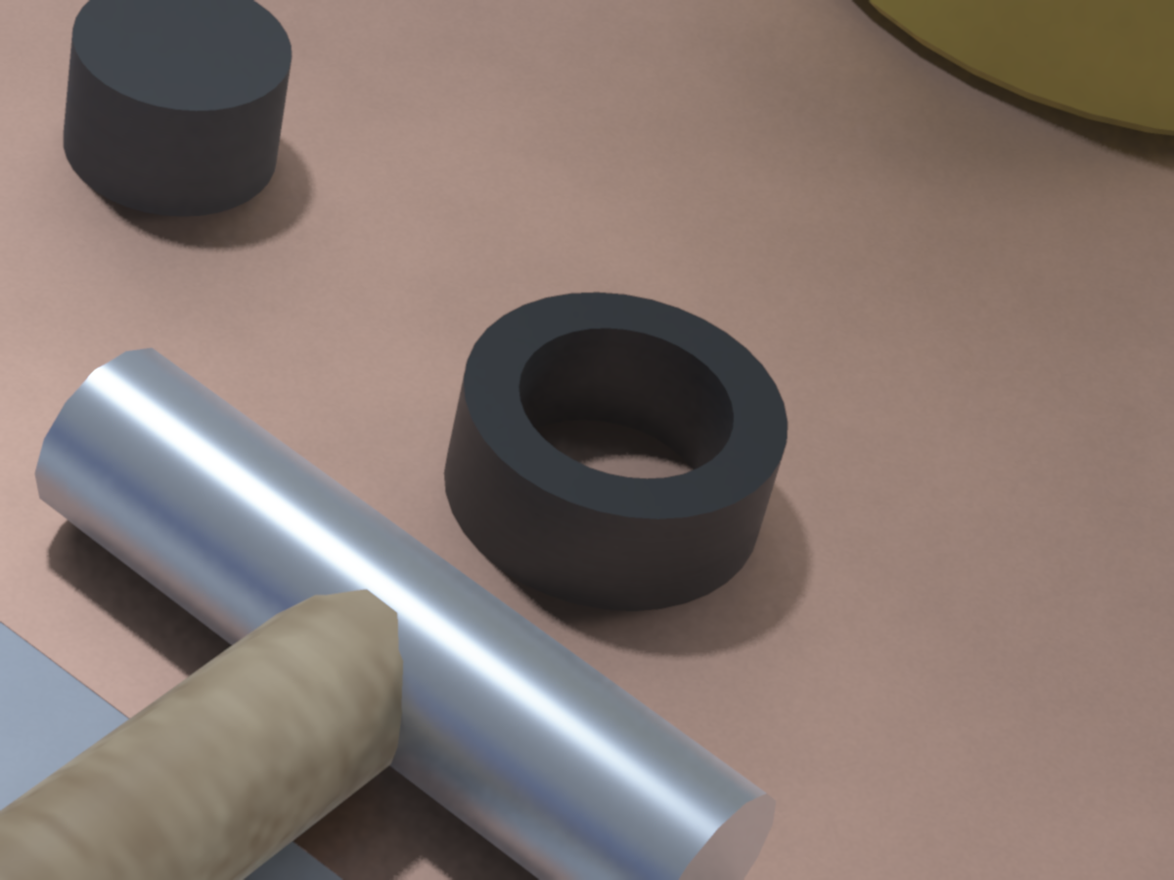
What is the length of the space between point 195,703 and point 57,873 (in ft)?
0.107

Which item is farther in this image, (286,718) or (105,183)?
(105,183)

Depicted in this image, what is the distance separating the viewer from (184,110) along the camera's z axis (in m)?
0.499

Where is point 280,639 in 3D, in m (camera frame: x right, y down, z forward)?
(-0.040, 0.026, 0.418)

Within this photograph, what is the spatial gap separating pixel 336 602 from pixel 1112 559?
13.4 centimetres

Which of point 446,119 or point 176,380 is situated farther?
point 446,119

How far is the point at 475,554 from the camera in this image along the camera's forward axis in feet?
1.543

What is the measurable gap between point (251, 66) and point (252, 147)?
13 millimetres

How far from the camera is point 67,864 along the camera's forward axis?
38.5 cm

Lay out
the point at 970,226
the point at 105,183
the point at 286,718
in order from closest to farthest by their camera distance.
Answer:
the point at 286,718, the point at 105,183, the point at 970,226

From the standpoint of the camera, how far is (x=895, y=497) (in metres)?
0.496

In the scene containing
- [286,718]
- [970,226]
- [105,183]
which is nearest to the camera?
[286,718]

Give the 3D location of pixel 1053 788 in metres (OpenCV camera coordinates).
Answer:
(0.066, 0.049, 0.457)

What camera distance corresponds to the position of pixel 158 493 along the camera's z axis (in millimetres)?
437

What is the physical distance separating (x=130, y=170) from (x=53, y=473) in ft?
0.256

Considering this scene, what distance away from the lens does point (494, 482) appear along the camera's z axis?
1.514 ft

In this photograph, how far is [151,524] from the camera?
1.435 feet

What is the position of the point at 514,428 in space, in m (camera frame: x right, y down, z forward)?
(-0.010, -0.002, 0.463)

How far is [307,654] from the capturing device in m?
0.415

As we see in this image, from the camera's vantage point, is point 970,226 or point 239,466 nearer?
point 239,466

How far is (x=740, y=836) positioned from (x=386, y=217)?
0.147 metres

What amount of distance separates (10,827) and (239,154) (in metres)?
0.153

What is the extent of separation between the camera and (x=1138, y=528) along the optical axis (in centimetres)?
50.1
